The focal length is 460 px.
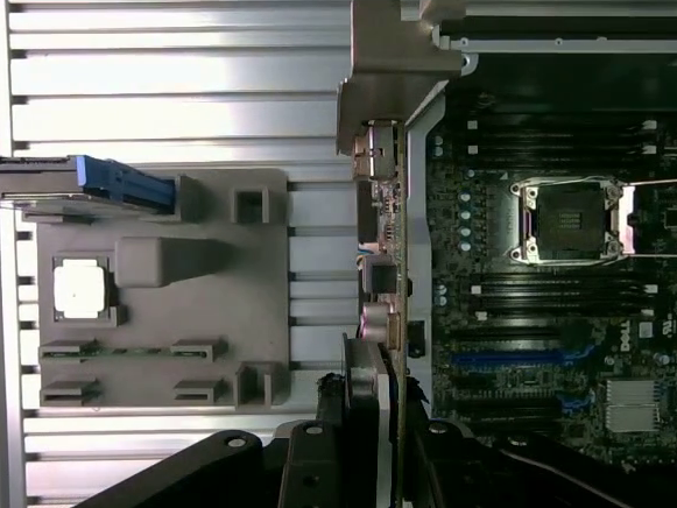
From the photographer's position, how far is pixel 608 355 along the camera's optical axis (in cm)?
38.5

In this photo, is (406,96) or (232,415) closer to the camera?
(406,96)

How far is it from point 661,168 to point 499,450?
1.275ft

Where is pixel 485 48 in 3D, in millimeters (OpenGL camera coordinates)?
(77, 107, -236)

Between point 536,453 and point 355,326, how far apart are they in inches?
12.30

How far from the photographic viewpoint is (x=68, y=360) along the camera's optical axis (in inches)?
14.91

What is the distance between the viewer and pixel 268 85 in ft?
1.323

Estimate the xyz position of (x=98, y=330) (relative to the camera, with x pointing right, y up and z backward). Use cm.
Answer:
(-20.9, -6.7, -40.1)

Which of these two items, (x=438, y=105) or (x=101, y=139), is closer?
(x=438, y=105)

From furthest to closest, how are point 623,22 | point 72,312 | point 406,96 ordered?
point 72,312 > point 623,22 > point 406,96

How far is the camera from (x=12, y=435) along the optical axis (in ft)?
1.357

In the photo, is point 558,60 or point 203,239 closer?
point 558,60

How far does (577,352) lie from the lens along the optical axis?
0.376 metres

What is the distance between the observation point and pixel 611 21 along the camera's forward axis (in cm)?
23.3

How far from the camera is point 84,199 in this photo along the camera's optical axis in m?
0.265

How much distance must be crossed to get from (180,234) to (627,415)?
1.360ft

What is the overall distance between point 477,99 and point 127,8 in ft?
1.030

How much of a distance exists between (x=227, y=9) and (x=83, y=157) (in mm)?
234

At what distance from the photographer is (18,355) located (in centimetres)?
41.1

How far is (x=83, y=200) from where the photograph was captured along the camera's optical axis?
10.42 inches

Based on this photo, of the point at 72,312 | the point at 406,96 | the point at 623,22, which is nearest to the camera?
the point at 406,96

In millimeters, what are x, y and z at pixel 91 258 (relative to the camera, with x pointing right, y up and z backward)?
(-209, -3, -390)

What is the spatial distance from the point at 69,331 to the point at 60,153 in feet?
0.518
